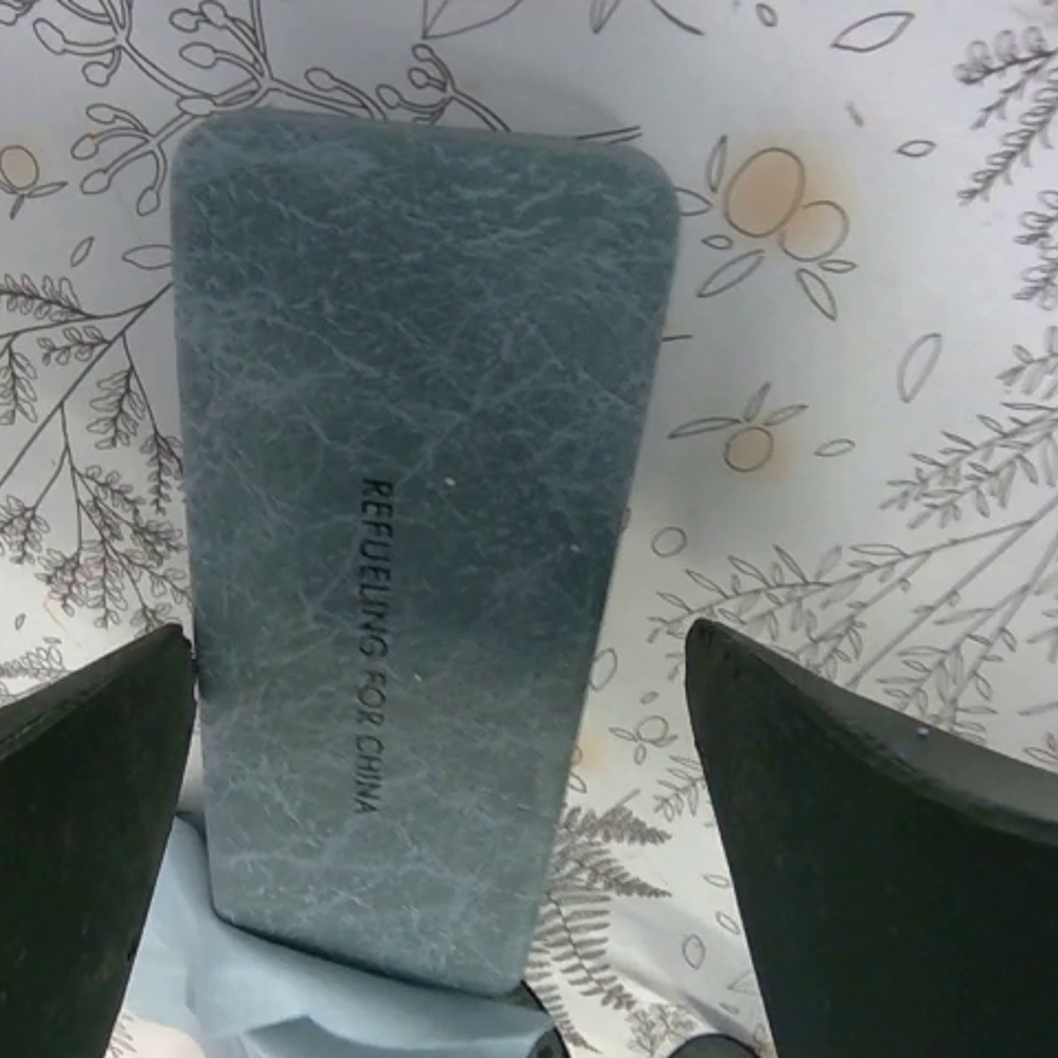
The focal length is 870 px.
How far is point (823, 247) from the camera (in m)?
0.134
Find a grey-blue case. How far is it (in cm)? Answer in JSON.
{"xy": [422, 309], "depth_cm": 11.1}
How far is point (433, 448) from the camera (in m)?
0.120
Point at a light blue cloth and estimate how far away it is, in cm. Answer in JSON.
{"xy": [250, 997], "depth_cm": 17.6}
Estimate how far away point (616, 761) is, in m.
0.188
